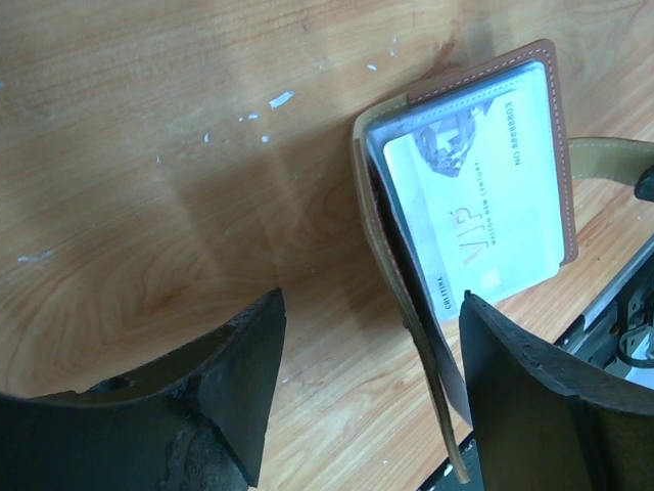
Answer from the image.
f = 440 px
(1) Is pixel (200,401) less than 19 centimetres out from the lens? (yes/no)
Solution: yes
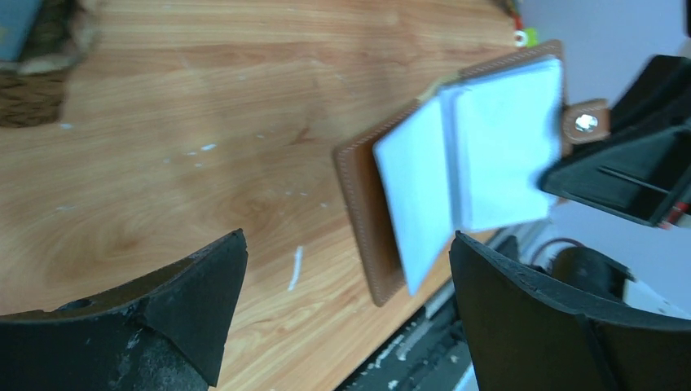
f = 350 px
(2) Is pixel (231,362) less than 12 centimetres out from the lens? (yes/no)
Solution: no
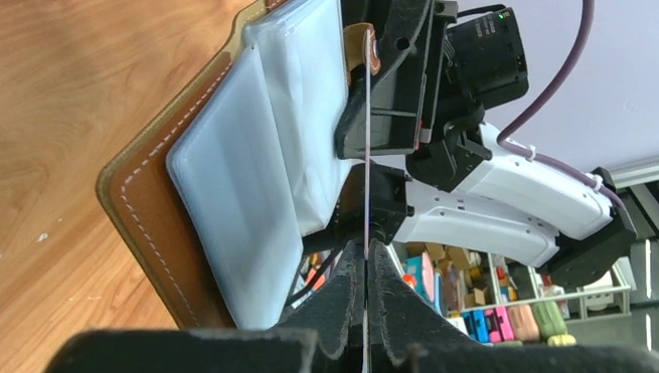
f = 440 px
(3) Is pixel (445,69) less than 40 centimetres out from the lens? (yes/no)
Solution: yes
